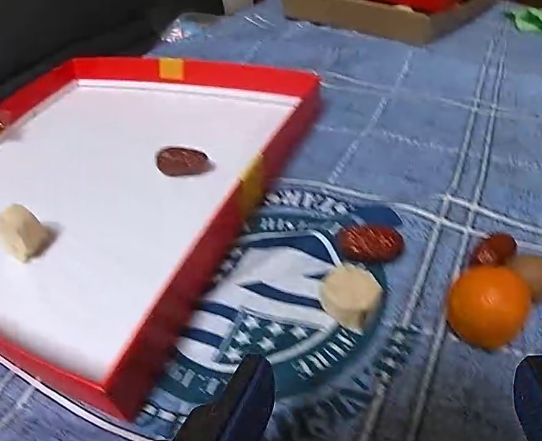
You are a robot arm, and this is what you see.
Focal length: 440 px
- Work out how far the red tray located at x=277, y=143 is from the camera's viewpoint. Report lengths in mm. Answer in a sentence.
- The red tray located at x=277, y=143 is at a depth of 260 mm.
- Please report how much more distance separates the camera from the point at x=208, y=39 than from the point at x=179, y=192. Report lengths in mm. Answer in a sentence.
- The extra depth of the point at x=208, y=39 over the point at x=179, y=192 is 224 mm.
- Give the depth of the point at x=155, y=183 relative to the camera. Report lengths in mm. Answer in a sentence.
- Seen from the camera, the point at x=155, y=183 lies at a depth of 267 mm.
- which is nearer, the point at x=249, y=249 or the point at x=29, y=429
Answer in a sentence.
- Of the point at x=29, y=429 and the point at x=249, y=249, the one nearer the lens is the point at x=29, y=429.
